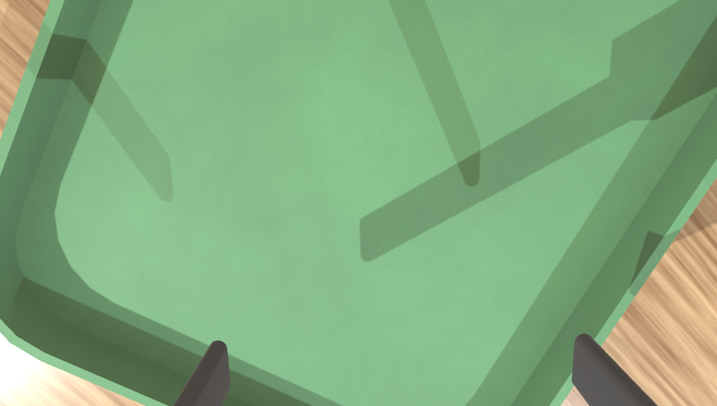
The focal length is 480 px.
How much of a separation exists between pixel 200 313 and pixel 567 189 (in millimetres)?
153

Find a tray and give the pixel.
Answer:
(347,191)

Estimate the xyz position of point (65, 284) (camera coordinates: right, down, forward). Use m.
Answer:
(-0.116, 0.032, 0.190)

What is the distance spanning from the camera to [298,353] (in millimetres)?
198

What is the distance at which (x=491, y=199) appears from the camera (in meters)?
0.185

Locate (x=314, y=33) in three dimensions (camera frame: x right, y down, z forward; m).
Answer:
(-0.016, -0.060, 0.171)

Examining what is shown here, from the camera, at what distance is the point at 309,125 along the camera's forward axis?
0.583 ft

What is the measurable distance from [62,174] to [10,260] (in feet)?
0.129

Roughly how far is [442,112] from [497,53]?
0.093 ft

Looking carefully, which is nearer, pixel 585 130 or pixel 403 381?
pixel 585 130

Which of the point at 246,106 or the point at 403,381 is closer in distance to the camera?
the point at 246,106

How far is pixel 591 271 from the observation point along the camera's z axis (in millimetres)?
192

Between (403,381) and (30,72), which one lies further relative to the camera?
(403,381)

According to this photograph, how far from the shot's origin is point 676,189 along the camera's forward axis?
0.173 metres

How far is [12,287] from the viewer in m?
0.182

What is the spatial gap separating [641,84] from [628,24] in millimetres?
22

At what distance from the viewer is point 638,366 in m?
0.205

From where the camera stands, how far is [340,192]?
18.3 cm
